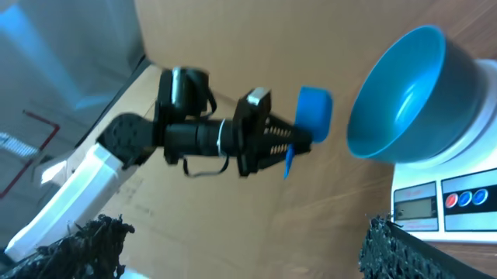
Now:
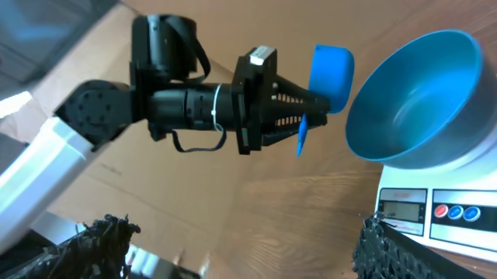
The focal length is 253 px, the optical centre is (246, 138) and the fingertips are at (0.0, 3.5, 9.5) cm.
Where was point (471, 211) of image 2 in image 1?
[479, 194]
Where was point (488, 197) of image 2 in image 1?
[492, 176]
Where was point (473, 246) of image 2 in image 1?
[489, 230]
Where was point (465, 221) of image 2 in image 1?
[475, 205]
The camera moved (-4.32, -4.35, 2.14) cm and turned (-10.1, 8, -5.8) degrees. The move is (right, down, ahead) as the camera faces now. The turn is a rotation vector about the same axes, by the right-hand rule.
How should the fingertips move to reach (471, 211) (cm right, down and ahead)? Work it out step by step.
Same point in image 1: (479, 194)
Lens distortion: small
Without the rotation = (479, 194) rotated by (10.1, -8, 5.8) degrees = (412, 164)
Disparity in x = 412 - 471 = -59 px
Pixels from centre = 412 - 246 = 166 px
Depth = (focal length · move right - pixels from centre · move ahead) / disparity = (253 · (-4.32) - 166 · 2.14) / (-59) = (-1092.96 - 355.24) / (-59) = -1448.2 / (-59) = 24.5 cm
Right of the camera ≈ 22.1 cm
Down from the camera ≈ 7.2 cm
From the fingertips = (right, down, depth) - fingertips = (22.1, 7.2, 24.5) - (0.0, 3.5, 9.5) = (22.1, 3.7, 15.0) cm
Would closing now pinch that exact spot? no
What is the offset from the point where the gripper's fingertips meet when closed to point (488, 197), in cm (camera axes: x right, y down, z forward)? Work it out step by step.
Same point in image 1: (492, 176)
Lens distortion: small
Without the rotation = (492, 176) rotated by (10.1, -8, 5.8) degrees = (426, 149)
Disparity in x = 426 - 488 = -62 px
Pixels from centre = 426 - 246 = 180 px
Depth = (focal length · move right - pixels from centre · move ahead) / disparity = (253 · (-4.32) - 180 · 2.14) / (-62) = (-1092.96 - 385.2) / (-62) = -1478.16 / (-62) = 23.8 cm
Right of the camera ≈ 23.0 cm
Down from the camera ≈ 5.7 cm
From the fingertips = (right, down, depth) - fingertips = (23.0, 5.7, 23.8) - (0.0, 3.5, 9.5) = (23.0, 2.2, 14.3) cm
Would closing now pinch that exact spot? no
